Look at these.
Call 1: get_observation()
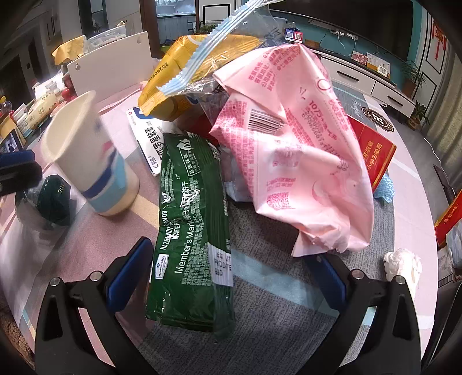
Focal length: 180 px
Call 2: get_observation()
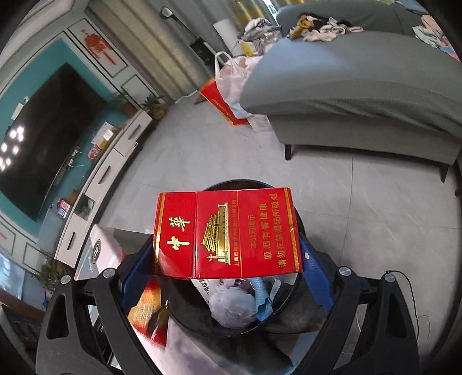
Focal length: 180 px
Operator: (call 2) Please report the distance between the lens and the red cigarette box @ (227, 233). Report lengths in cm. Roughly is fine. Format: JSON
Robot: {"answer_cm": 10}
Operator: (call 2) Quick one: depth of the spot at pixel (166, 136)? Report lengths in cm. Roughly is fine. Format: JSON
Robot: {"answer_cm": 172}
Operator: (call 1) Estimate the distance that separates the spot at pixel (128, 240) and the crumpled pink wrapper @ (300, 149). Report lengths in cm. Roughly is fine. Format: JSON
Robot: {"answer_cm": 12}
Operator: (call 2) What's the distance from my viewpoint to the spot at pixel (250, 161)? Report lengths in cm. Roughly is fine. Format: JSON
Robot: {"answer_cm": 89}
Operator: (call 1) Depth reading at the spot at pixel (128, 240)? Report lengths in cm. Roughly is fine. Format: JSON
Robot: {"answer_cm": 11}
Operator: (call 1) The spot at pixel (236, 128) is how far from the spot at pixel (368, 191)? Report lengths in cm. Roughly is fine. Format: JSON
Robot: {"answer_cm": 7}
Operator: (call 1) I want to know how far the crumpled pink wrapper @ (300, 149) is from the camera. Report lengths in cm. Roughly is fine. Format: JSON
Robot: {"answer_cm": 7}
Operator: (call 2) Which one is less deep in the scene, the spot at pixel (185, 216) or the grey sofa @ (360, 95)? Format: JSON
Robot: {"answer": "spot at pixel (185, 216)"}
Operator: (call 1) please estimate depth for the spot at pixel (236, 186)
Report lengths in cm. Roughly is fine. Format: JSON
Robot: {"answer_cm": 11}
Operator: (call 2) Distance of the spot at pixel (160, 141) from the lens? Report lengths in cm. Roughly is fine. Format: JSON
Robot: {"answer_cm": 173}
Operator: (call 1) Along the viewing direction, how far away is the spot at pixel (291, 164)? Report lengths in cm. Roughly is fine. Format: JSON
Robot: {"answer_cm": 8}
